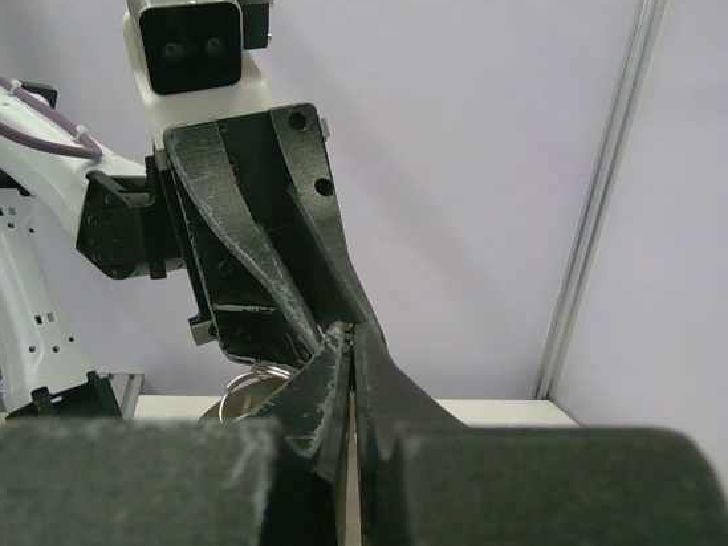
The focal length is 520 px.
From the look of it, point (x=454, y=330) is 36.1 inches from the camera.
The range offset of point (x=594, y=314) beyond point (x=666, y=241) is 4.9 inches.
The estimated depth of point (x=391, y=127) from the camera is 31.0 inches.
Looking at point (x=257, y=92) and point (x=169, y=36), the one further back is point (x=257, y=92).
The camera is separated from point (x=97, y=281) by 28.8 inches.
Point (x=97, y=281) and point (x=594, y=314) are 31.5 inches apart.
